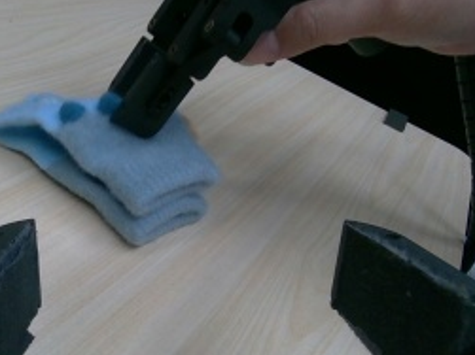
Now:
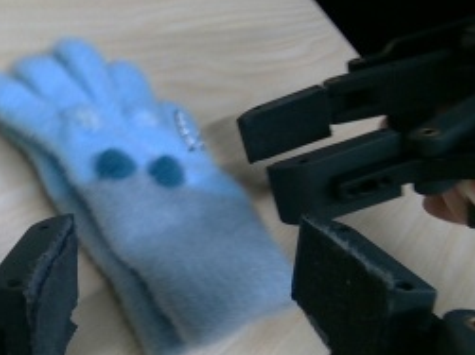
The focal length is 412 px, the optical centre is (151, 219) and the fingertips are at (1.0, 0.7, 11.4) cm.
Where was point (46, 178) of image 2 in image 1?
[35, 161]
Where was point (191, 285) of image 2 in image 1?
[130, 178]
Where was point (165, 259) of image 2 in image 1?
[112, 165]
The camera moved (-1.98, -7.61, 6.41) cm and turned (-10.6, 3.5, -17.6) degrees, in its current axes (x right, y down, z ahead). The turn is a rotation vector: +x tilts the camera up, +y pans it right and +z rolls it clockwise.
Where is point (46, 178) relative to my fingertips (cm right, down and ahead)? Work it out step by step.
Same point in image 1: (35, 161)
Lens distortion: small
With the camera's turn undone = (35, 161) rotated by (10.6, -3.5, 17.6) degrees = (38, 40)
Disparity in y = 40 - 178 = -138 px
Pixels from centre = 40 - 219 = -179 px
Depth = (focal length · move down - pixels from centre · move ahead) / disparity = (412 · (-7.61) - (-179) · 6.41) / (-138) = (-3135.32 - (-1147.39)) / (-138) = -1987.93 / (-138) = 14.4 cm
Right of the camera = (x - centre x) · depth / focal length = (46 - 151) · 14.4 / 412 = -3.7 cm
Down from the camera = (y - centre y) · depth / focal length = (178 - 219) · 14.4 / 412 = -1.4 cm
Offset = (right, down, depth) - fingertips = (-3.7, -1.4, 14.4) - (1.0, 0.7, 11.4) = (-4.7, -2.1, 3.0) cm
Between the fingers? no
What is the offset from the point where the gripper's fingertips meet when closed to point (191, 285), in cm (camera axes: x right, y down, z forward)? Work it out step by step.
Same point in image 1: (130, 178)
Lens distortion: small
With the camera's turn undone = (130, 178) rotated by (10.6, -3.5, 17.6) degrees = (130, 91)
Disparity in y = 91 - 285 = -194 px
Pixels from centre = 91 - 219 = -128 px
Depth = (focal length · move down - pixels from centre · move ahead) / disparity = (412 · (-7.61) - (-128) · 6.41) / (-194) = (-3135.32 - (-820.48)) / (-194) = -2314.84 / (-194) = 11.9 cm
Right of the camera = (x - centre x) · depth / focal length = (191 - 151) · 11.9 / 412 = 1.2 cm
Down from the camera = (y - centre y) · depth / focal length = (285 - 219) · 11.9 / 412 = 1.9 cm
Offset = (right, down, depth) - fingertips = (1.2, 1.9, 11.9) - (1.0, 0.7, 11.4) = (0.2, 1.2, 0.5) cm
Between the fingers? maybe
